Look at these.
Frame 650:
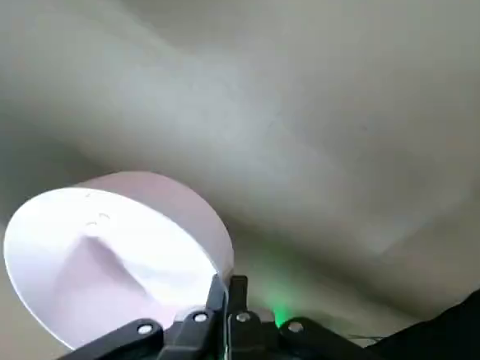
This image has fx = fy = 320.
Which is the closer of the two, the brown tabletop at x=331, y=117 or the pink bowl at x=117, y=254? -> pink bowl
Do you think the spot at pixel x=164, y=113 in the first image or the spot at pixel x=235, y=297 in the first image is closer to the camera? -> spot at pixel x=235, y=297 in the first image
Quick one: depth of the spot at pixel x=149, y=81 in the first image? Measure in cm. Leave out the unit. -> 31.0
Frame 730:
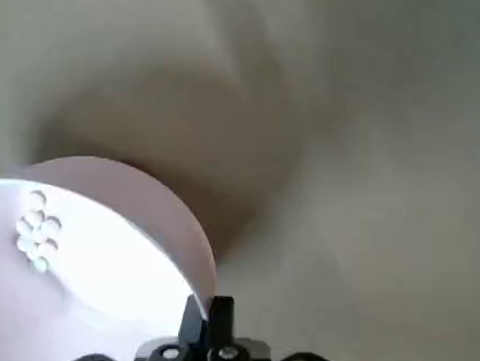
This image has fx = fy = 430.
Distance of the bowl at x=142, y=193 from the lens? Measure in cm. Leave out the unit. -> 14.6
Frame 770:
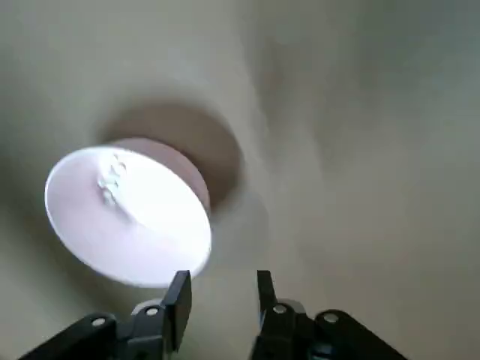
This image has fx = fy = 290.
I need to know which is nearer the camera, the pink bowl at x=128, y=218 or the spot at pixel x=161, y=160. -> spot at pixel x=161, y=160
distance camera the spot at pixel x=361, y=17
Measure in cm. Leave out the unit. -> 16.3
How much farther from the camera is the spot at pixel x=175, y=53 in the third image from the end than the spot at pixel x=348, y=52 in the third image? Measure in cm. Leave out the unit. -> 12.0
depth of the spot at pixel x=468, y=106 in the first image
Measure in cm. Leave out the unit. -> 34.6
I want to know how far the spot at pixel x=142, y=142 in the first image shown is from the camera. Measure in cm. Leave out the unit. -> 35.5
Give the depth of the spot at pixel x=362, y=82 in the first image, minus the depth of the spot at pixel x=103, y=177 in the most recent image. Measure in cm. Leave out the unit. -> 8.8
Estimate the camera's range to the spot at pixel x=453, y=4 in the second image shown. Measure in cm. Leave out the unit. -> 14.1
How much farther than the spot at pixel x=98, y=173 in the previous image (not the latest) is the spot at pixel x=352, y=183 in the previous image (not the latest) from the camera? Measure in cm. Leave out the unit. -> 3.2
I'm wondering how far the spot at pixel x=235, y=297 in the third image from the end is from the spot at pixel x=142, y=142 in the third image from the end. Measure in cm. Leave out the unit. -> 26.9
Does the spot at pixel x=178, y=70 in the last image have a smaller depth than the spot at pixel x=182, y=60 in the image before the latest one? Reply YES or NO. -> NO
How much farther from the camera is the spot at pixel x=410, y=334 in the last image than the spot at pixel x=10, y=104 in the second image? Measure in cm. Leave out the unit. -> 11.1
